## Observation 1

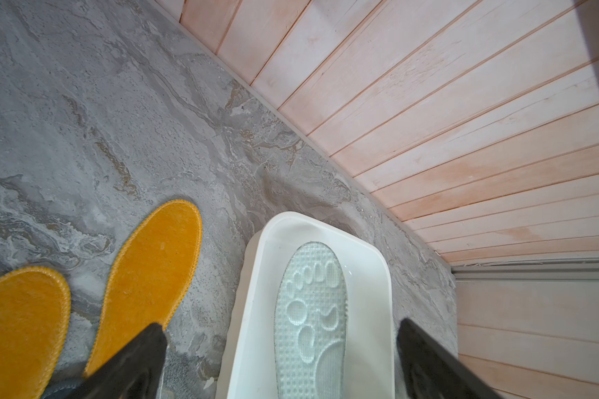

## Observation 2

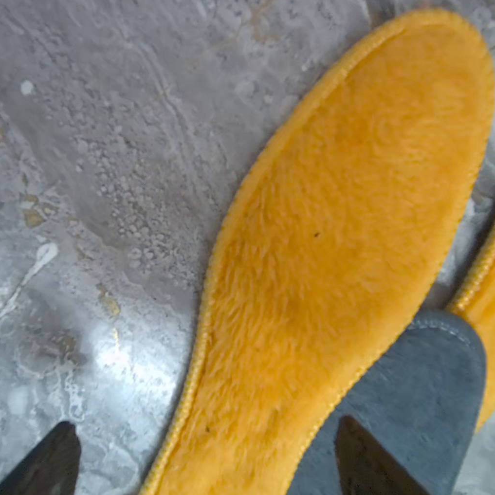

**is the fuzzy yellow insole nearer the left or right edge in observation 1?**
left

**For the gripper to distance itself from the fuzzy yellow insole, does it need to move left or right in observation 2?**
left

